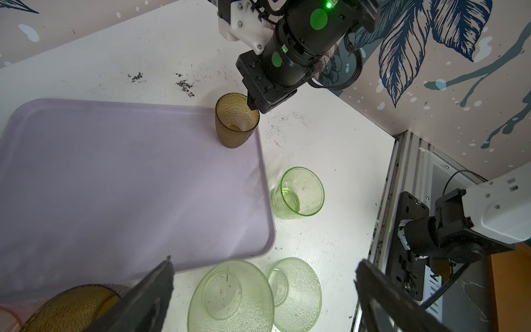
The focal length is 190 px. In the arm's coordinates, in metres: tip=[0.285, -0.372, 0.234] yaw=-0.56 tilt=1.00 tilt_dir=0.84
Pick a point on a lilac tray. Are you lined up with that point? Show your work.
Lilac tray: pixel (124, 184)
Where the gripper would land if lowered straight down: (234, 272)
Error right in the picture: about -0.164 m
Error up in the picture: about 0.112 m
Picture right, in the arm's axes = (cos(yaw), sin(yaw)) = (cos(-0.56), sin(-0.56)) = (0.847, -0.531)
Picture up, in the arm's axes = (-sin(yaw), cos(yaw)) = (0.531, 0.847)
Move = error right * picture right + error up * picture up = -0.164 * (0.847, -0.531) + 0.112 * (0.531, 0.847) = (-0.079, 0.182) m
Target = tip + move = (0.285, -0.372) + (-0.079, 0.182) = (0.206, -0.190) m
Distance to move = sqrt((-0.079)^2 + 0.182^2) = 0.198 m
Lined up (within 0.02 m)? 0.198 >= 0.02, so no
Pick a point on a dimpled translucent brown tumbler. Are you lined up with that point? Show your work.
Dimpled translucent brown tumbler: pixel (236, 120)
Where the gripper would land if lowered straight down: (234, 272)
Error right in the picture: about -0.003 m
Error up in the picture: about 0.246 m
Picture right, in the arm's axes = (cos(yaw), sin(yaw)) = (cos(-0.56), sin(-0.56)) = (0.847, -0.531)
Picture up, in the arm's axes = (-sin(yaw), cos(yaw)) = (0.531, 0.847)
Move = error right * picture right + error up * picture up = -0.003 * (0.847, -0.531) + 0.246 * (0.531, 0.847) = (0.128, 0.210) m
Target = tip + move = (0.285, -0.372) + (0.128, 0.210) = (0.413, -0.162) m
Distance to move = sqrt(0.128^2 + 0.210^2) = 0.246 m
Lined up (within 0.02 m)? 0.246 >= 0.02, so no
